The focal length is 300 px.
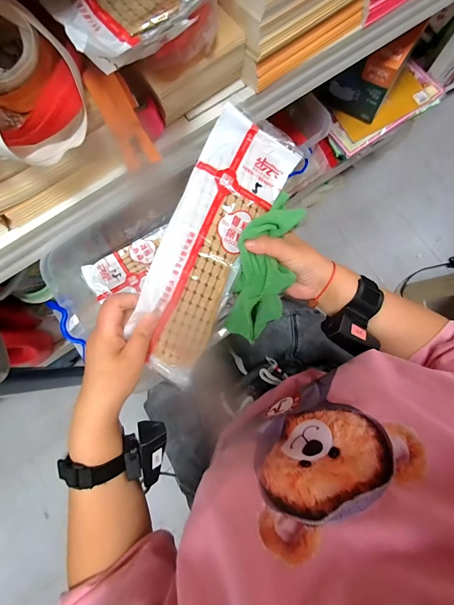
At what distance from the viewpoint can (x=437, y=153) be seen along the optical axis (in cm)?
105.6

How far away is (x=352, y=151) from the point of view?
29.36 inches

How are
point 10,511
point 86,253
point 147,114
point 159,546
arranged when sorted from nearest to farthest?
point 159,546, point 147,114, point 86,253, point 10,511

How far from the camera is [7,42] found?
0.293m

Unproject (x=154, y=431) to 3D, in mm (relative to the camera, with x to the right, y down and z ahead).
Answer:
(-80, 140, 344)

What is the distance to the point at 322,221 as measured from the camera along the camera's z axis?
40.34 inches

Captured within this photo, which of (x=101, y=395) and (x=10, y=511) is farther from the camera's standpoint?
(x=10, y=511)

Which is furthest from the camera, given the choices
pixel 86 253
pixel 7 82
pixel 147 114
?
pixel 86 253

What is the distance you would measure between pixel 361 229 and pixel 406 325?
0.783 m

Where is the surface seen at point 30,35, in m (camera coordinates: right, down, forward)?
(-0.169, -0.231, 0.253)

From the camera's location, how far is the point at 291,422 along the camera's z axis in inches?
11.65

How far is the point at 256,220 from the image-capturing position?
1.117 feet

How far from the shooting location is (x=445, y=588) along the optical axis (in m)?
0.157

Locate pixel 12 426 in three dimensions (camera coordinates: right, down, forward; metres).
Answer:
(-0.673, 0.387, 0.986)

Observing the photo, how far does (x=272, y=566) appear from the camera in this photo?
0.204 m

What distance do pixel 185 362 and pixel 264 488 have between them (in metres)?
0.166

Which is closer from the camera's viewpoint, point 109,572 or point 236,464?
point 236,464

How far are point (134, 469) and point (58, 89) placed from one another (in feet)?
1.263

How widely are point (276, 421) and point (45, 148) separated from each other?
362mm

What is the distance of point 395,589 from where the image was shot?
6.49 inches

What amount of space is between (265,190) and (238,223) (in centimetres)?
5.0

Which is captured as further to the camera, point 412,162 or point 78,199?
point 412,162

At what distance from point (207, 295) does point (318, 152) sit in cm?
61.0
